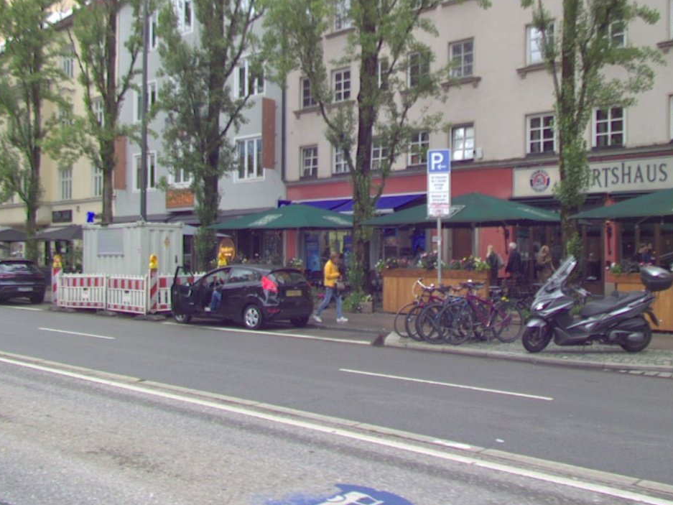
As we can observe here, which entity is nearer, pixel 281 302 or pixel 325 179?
pixel 281 302

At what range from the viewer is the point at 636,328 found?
438 inches

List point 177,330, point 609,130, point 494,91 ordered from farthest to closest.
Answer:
point 494,91 → point 609,130 → point 177,330

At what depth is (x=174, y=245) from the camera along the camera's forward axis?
20244 millimetres

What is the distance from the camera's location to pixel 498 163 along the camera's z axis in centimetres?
2446

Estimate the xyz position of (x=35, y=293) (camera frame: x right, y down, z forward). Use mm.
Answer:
(-10275, 1343, 24748)

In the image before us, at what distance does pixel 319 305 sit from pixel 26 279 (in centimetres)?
1269

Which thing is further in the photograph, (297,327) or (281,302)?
(297,327)

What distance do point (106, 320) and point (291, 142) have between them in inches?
552

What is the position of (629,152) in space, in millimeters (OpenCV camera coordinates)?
(8813, -2920, 21305)

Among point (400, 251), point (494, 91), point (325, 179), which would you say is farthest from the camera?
point (400, 251)

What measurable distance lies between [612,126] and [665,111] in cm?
567

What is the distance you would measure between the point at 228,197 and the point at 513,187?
15.1 m

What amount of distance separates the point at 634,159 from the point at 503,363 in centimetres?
1284

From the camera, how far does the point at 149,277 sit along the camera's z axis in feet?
59.7

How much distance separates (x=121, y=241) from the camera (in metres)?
20.0

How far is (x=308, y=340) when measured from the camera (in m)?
14.8

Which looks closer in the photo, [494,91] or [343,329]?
[343,329]

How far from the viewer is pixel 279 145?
105 feet

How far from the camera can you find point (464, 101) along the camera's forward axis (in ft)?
83.6

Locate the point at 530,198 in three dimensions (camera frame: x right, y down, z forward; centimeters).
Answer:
(646, -175, 2366)

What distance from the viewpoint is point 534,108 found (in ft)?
77.4

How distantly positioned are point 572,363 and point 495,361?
3.92ft
